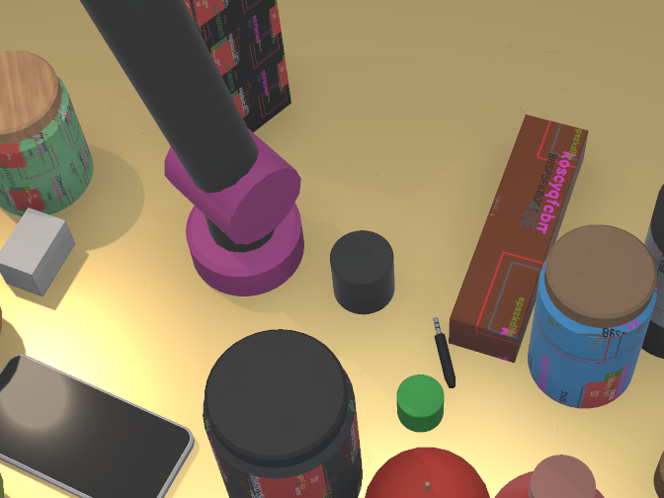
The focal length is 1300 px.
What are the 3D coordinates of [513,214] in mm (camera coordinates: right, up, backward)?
(124, 23, -885)

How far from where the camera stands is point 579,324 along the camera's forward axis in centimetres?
75.7

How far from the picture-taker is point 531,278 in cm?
85.8

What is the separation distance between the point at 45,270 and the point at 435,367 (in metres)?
0.28

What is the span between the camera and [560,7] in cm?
102.7

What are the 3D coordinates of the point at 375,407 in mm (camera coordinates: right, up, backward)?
(29, -105, -856)

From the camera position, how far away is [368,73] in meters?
1.00

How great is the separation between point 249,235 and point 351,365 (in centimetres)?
11.4

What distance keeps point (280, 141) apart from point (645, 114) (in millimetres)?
274

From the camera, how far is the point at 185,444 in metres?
0.84

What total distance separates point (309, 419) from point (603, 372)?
0.649 ft

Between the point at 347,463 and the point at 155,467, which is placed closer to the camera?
the point at 347,463

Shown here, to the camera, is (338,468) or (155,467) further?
(155,467)

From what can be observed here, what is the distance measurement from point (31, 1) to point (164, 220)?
0.25 meters

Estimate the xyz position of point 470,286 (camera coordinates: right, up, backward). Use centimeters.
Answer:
(9.2, -2.5, -85.8)

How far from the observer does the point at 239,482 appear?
741 millimetres

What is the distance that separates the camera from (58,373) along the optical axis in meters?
0.87

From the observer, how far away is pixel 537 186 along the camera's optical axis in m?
0.90

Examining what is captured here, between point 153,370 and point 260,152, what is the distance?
171mm

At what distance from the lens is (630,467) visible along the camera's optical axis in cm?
82.3
